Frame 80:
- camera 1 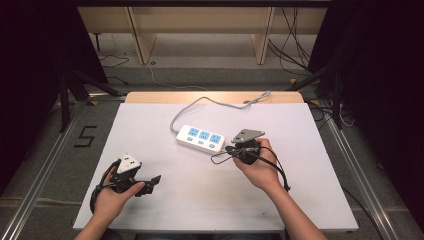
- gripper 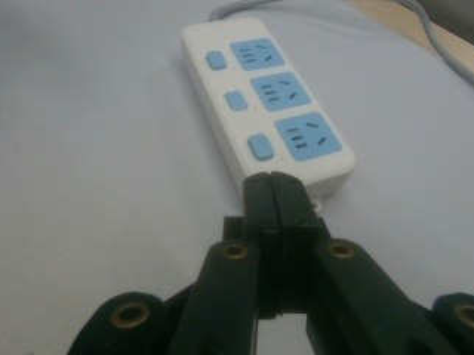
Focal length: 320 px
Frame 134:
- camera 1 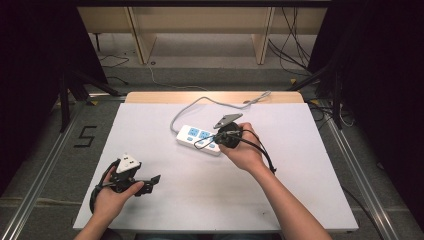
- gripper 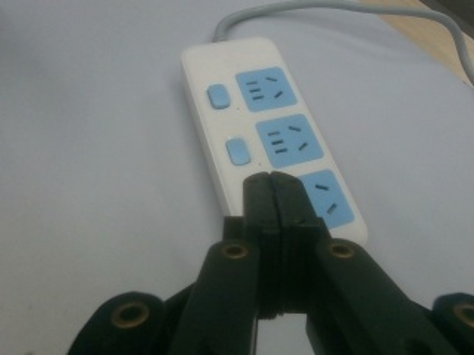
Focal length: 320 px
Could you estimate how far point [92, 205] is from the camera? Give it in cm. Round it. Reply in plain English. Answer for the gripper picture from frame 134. It's about 20cm away.
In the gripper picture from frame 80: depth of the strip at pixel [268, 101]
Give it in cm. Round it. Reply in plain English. Its depth is about 22cm.
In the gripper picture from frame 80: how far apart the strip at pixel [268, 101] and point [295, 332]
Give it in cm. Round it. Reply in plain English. Looks like 14cm.
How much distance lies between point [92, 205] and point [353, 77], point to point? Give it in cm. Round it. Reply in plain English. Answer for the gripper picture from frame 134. Estimated: 22cm.
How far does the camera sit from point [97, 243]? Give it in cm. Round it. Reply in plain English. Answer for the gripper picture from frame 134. That's 19cm.
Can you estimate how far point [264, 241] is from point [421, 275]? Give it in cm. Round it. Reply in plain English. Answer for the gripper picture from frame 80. Close to 16cm.
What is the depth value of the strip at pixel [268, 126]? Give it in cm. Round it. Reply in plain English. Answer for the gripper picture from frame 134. I'd say 20cm.
